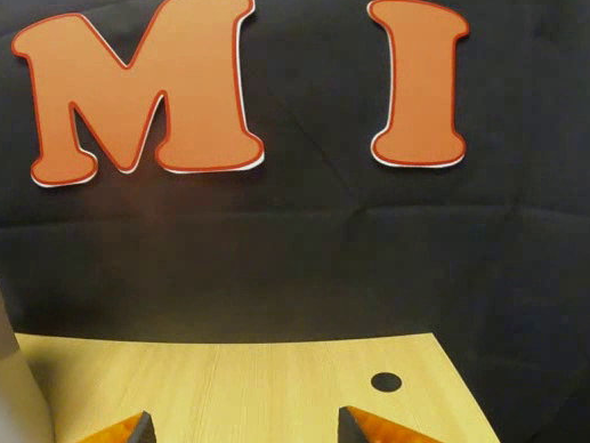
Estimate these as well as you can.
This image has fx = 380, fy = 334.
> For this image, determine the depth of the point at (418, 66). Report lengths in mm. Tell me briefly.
The point at (418, 66) is at a depth of 443 millimetres.
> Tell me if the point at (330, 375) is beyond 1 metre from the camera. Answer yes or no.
no
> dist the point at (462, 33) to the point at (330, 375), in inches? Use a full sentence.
The vector from the point at (462, 33) to the point at (330, 375) has a length of 24.5 inches.
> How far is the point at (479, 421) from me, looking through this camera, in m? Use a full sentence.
The point at (479, 421) lies at roughly 0.405 metres from the camera.
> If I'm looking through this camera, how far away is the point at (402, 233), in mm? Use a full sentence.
The point at (402, 233) appears at a camera distance of 540 millimetres.
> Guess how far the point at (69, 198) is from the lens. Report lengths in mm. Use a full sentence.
Relative to the camera, the point at (69, 198) sits at a depth of 468 millimetres.
